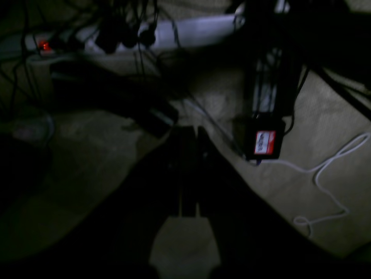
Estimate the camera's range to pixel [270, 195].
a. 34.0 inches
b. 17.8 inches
a
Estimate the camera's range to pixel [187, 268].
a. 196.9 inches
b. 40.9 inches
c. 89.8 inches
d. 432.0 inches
b
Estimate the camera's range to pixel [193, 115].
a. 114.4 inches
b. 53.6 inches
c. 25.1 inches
c
